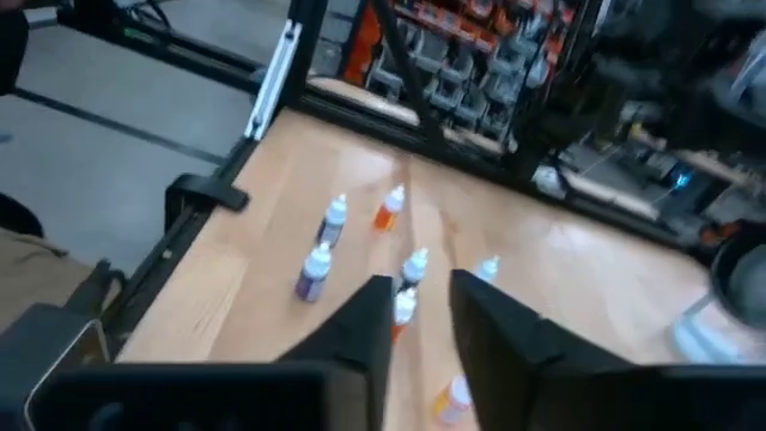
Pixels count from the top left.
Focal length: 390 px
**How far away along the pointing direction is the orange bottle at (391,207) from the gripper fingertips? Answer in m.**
0.267 m

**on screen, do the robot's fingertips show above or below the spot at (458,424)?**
above

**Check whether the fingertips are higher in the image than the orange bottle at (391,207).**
no

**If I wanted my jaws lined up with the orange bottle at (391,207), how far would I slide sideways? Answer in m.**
0.005 m to the left

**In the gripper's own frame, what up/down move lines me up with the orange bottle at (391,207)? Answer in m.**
0.070 m down

